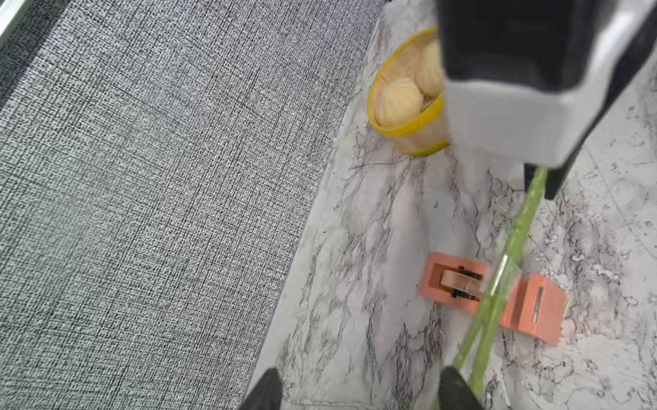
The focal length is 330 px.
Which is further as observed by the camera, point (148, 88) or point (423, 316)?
point (148, 88)

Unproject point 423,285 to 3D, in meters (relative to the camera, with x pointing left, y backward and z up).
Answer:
(-0.093, -0.317, -0.073)

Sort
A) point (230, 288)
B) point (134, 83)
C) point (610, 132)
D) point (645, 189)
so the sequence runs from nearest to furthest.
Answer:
point (645, 189) < point (610, 132) < point (134, 83) < point (230, 288)

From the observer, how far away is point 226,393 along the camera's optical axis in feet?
1.915

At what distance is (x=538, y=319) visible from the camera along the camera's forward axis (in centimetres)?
23.8

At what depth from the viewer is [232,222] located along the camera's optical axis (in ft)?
1.911

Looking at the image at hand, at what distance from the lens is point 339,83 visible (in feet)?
2.251

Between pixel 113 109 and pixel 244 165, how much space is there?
0.649ft

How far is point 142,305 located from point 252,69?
39.8cm

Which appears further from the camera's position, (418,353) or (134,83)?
(134,83)

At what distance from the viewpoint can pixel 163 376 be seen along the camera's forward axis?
0.533 metres

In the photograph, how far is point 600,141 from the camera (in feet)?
0.967

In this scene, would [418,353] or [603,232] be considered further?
[418,353]

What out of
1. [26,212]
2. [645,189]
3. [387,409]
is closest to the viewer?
[645,189]

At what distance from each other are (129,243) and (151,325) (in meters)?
0.121

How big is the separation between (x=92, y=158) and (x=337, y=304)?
15.09 inches

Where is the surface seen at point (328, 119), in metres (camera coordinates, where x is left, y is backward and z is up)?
(-0.004, -0.670, 0.163)

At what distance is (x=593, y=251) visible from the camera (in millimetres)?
269

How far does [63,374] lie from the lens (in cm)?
46.8

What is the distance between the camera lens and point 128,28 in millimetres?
489

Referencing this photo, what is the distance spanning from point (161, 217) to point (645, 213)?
57.7 cm

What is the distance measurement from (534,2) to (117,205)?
0.550 metres

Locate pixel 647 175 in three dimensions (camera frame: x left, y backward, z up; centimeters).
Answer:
(-26.9, -26.0, 2.4)
